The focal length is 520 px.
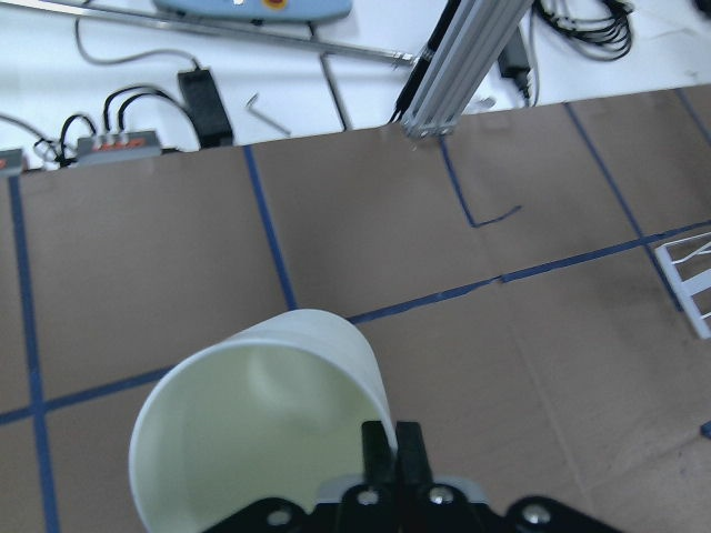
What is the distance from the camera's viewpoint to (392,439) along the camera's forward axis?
14.3 cm

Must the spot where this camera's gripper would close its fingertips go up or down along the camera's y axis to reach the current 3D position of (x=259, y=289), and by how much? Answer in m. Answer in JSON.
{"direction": "up", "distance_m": 0.036}

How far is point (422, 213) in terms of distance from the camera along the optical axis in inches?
24.79

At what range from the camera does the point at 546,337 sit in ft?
1.978

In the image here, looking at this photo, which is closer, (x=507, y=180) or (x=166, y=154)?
(x=166, y=154)

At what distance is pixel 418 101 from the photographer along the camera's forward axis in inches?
24.50

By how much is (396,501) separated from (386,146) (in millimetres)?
571

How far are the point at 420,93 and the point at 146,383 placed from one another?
0.437 meters

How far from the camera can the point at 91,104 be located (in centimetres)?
64.8

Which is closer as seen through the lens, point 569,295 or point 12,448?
point 12,448

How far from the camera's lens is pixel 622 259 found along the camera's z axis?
682 millimetres

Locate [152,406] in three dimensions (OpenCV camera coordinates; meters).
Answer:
(-0.062, 0.042, 0.155)

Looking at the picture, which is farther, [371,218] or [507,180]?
[507,180]

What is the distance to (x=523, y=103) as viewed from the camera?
2.822 feet

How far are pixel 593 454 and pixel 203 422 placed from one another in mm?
505

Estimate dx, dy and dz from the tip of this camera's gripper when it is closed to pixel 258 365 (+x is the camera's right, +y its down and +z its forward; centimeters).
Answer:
(-5.4, -1.7, 5.6)

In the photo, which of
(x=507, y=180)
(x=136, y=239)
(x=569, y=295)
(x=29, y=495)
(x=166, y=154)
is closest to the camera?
(x=29, y=495)

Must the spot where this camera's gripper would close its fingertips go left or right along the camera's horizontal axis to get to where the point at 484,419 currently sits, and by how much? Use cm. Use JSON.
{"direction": "right", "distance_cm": 12.1}

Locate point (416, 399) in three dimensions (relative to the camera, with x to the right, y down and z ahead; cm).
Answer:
(6.0, 13.5, 53.4)

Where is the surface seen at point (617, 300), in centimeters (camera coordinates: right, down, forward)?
(32.7, 4.0, 65.1)

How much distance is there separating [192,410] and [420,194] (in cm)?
49.7

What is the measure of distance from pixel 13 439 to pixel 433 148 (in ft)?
1.800

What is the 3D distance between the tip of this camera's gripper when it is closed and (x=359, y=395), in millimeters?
54

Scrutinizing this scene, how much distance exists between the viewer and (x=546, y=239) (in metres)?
0.662

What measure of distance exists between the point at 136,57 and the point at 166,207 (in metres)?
0.283

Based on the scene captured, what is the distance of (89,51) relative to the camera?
26.95 inches

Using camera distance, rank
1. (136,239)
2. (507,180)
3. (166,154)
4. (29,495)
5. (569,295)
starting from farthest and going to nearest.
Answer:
(507,180)
(569,295)
(166,154)
(136,239)
(29,495)
